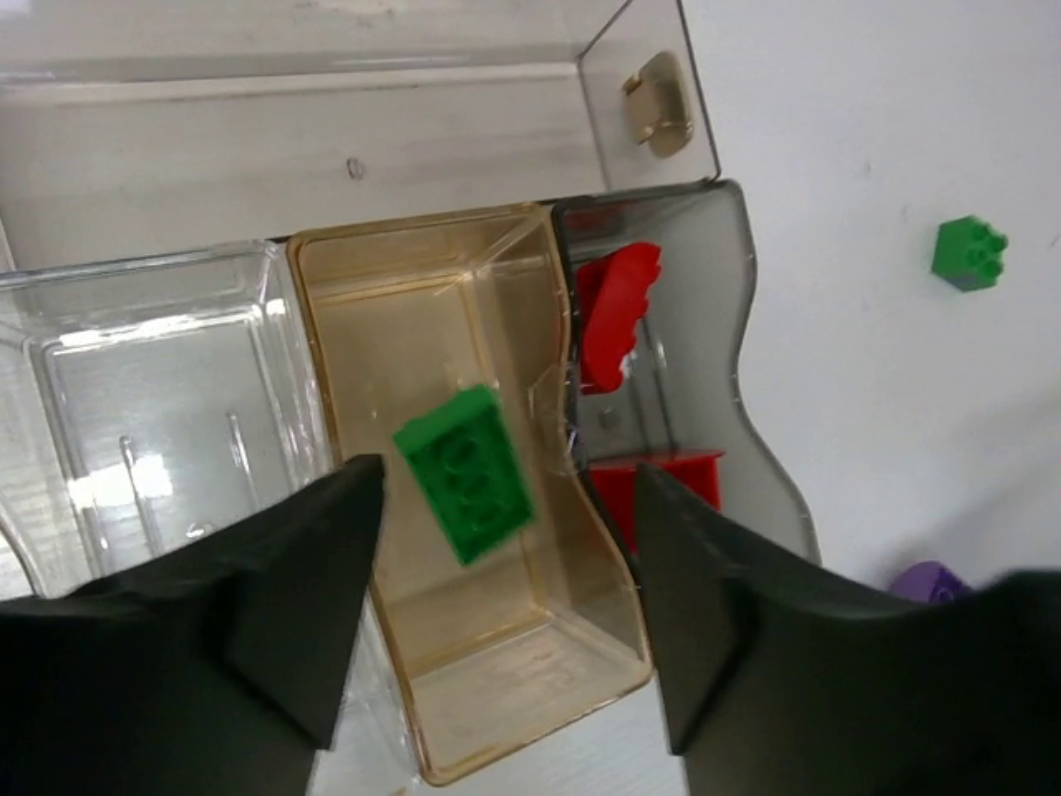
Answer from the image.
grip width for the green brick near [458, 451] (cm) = 3.2
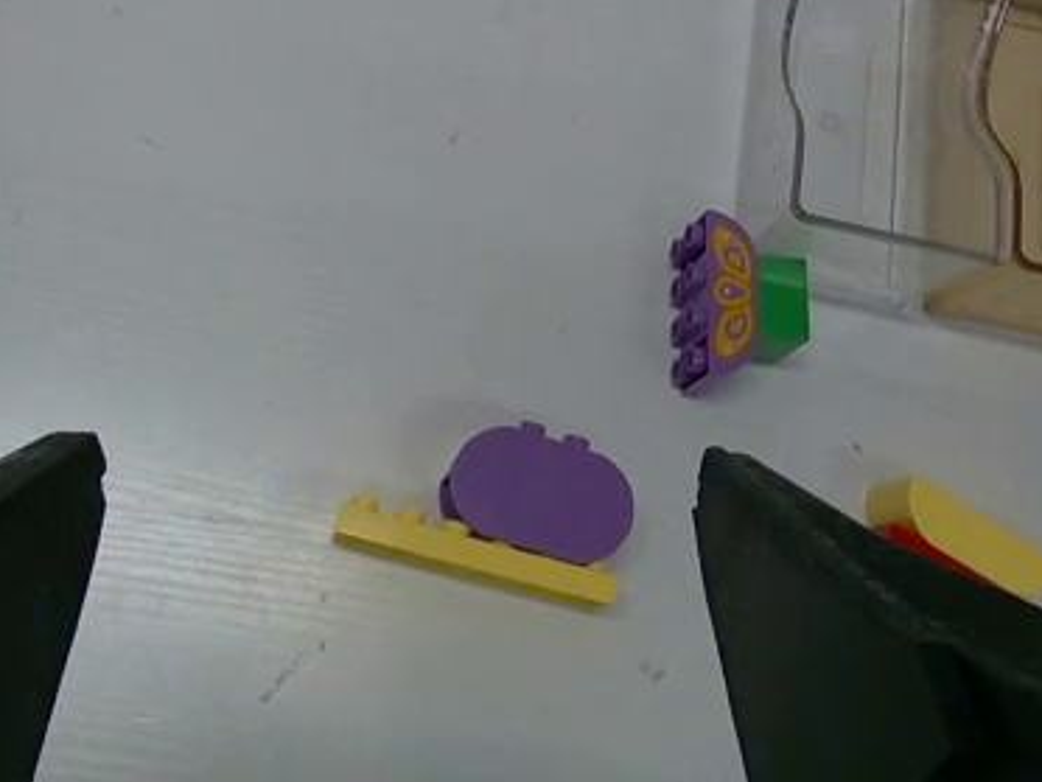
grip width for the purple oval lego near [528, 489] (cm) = 3.7
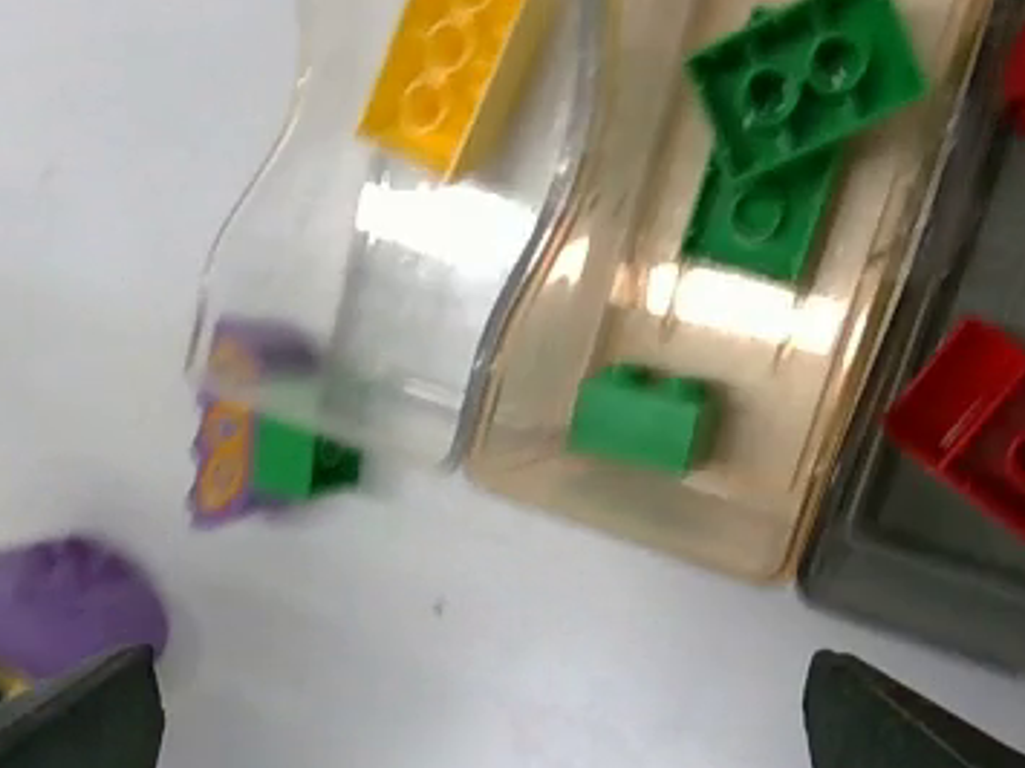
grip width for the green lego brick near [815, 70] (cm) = 4.6
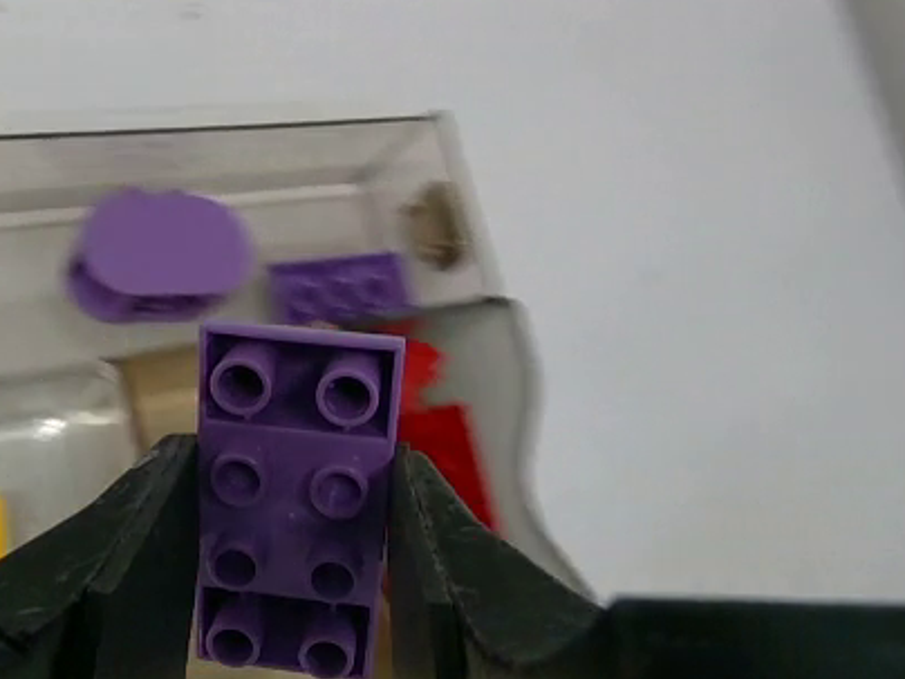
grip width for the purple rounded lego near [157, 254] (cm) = 6.4
